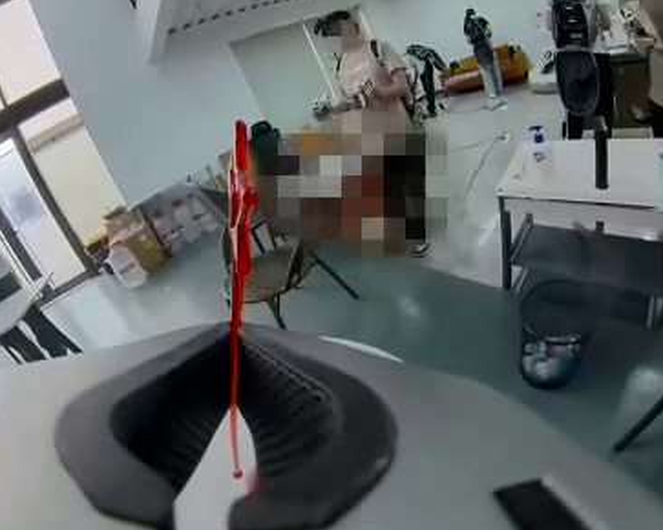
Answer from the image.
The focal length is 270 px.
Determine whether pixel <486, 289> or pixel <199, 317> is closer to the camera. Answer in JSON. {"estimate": "pixel <486, 289>"}
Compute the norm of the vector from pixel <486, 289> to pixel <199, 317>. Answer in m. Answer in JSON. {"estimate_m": 1.82}
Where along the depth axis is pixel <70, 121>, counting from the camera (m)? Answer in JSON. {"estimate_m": 2.26}
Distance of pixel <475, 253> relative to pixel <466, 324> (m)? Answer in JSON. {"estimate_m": 0.88}
